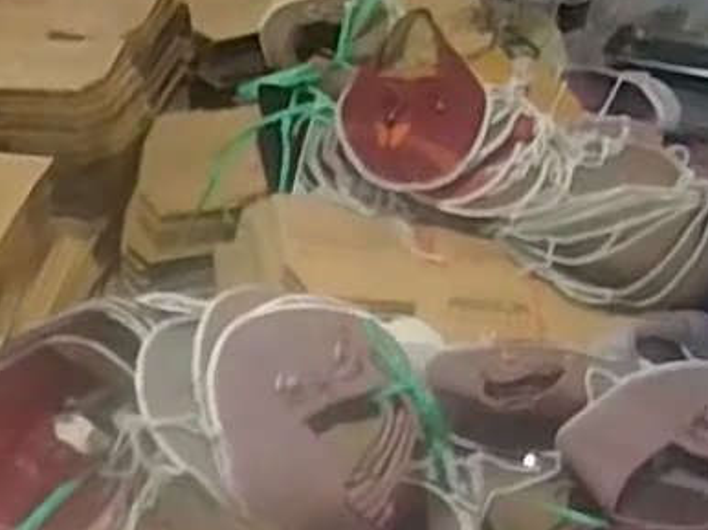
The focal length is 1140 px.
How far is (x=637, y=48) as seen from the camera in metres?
2.409

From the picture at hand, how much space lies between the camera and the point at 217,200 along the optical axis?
1.341m

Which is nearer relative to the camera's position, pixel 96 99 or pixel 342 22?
pixel 96 99

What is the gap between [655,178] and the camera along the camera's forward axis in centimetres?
122.0

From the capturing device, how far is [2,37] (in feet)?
5.252

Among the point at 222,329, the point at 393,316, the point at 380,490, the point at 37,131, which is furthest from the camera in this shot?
the point at 37,131

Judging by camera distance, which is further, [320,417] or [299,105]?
[299,105]

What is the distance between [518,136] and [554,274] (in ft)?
0.579

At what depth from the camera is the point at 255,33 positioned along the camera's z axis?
1560mm

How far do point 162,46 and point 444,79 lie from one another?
25.70 inches

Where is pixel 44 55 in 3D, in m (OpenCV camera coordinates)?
(-0.419, -0.284, 1.570)

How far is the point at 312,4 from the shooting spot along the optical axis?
154.1cm

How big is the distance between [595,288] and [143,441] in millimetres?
499

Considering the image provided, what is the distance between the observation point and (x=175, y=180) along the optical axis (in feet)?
4.963

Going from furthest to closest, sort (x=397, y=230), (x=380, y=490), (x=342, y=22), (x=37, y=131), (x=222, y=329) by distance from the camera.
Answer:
1. (x=342, y=22)
2. (x=37, y=131)
3. (x=397, y=230)
4. (x=222, y=329)
5. (x=380, y=490)

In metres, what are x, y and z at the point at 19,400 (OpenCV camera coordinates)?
(-0.270, 0.110, 0.928)

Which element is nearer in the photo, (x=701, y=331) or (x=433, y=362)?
(x=433, y=362)

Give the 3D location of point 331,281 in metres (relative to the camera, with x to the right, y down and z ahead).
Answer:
(-0.022, 0.016, 1.075)

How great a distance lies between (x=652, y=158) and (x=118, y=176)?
69.1 cm

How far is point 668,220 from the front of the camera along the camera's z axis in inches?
43.62

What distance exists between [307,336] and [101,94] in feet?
2.100

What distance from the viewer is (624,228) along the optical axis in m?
1.106

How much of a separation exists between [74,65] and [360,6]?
15.50 inches
